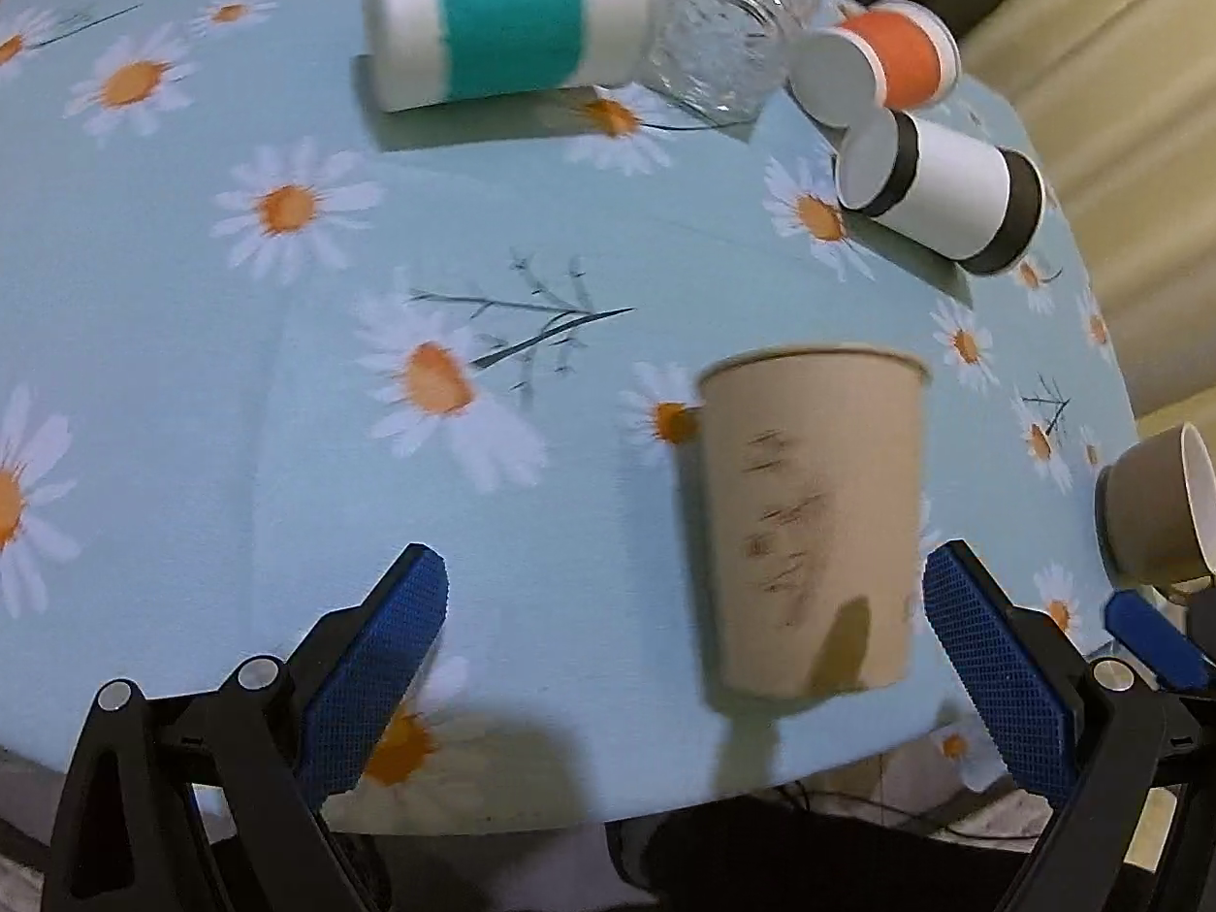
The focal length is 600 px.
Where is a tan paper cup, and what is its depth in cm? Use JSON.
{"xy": [814, 521], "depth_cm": 13.5}
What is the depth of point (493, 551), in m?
0.149
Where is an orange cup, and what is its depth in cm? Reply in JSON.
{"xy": [881, 60], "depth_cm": 26.4}
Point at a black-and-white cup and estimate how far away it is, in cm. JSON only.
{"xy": [944, 191], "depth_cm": 24.7}
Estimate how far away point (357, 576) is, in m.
0.129
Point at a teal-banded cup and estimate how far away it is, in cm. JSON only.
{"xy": [513, 12], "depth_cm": 15.5}
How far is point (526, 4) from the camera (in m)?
0.156
